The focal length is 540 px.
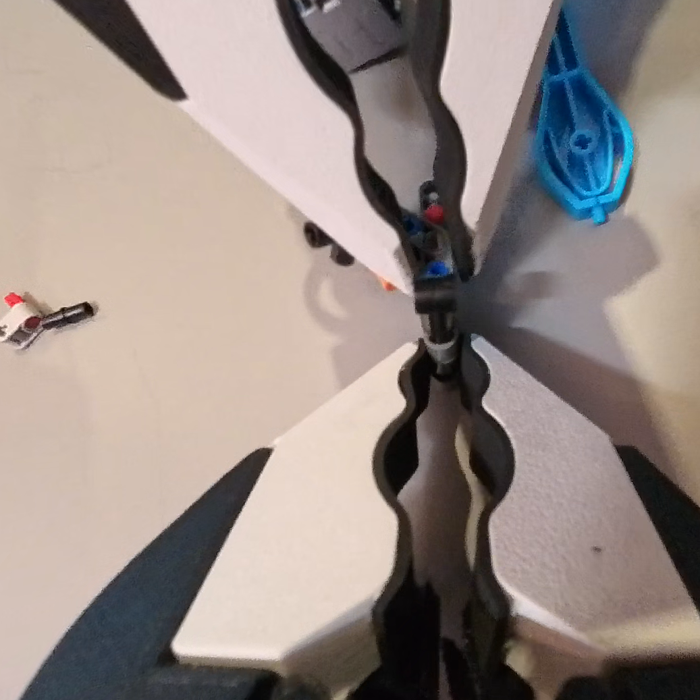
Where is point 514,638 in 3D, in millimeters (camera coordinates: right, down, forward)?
(21, 37, 64)

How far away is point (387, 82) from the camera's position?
0.190 m

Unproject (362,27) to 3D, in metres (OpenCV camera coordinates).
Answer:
(0.007, -0.095, 0.174)

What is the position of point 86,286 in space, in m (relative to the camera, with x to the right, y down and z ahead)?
(-0.086, -0.020, 0.210)

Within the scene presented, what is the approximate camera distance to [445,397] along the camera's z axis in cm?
14.9

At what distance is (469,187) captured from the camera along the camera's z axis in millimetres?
106

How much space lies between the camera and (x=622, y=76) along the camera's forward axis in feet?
0.521

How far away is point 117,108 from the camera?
0.761 ft

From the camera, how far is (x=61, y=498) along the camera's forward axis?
0.186 metres

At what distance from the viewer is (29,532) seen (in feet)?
0.609

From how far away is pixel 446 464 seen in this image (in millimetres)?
143

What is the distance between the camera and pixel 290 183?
0.339ft

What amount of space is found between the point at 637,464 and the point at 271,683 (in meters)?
0.063
